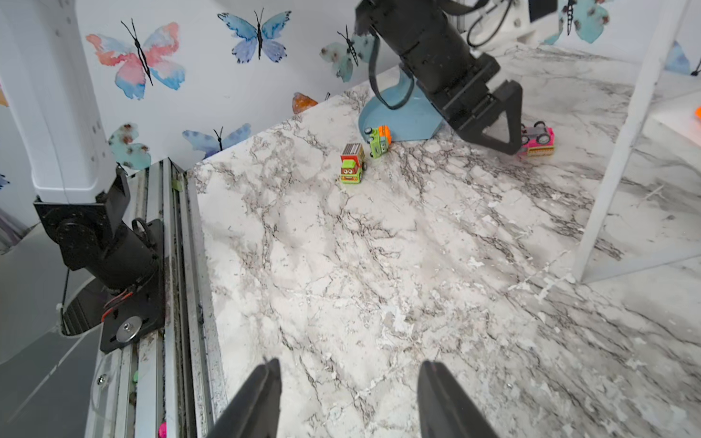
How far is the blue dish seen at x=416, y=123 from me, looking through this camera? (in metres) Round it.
0.53 metres
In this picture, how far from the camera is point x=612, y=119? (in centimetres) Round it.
43 centimetres
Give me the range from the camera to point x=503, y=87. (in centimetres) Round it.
30 centimetres
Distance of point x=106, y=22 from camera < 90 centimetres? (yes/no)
yes
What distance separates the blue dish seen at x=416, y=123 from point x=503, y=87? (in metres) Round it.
0.23 metres
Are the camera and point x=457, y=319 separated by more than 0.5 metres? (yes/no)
no
